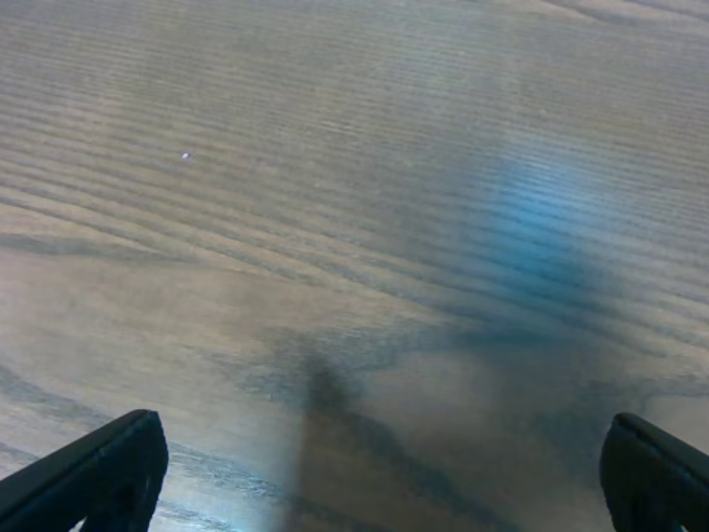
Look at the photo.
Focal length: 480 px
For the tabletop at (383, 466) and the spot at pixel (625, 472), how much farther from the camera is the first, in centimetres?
7.7 cm
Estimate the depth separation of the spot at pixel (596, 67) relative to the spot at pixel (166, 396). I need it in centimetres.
5.4 cm
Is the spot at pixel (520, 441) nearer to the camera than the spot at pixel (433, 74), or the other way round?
The spot at pixel (520, 441)
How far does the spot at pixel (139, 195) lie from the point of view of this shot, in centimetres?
21.4 cm
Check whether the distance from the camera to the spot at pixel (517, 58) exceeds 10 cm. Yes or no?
Yes
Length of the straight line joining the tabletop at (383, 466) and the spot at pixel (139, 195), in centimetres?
15.2 cm
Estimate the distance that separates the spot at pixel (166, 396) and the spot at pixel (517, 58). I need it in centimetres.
22.1 cm
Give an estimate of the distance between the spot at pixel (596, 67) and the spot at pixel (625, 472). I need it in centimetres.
21.2 cm
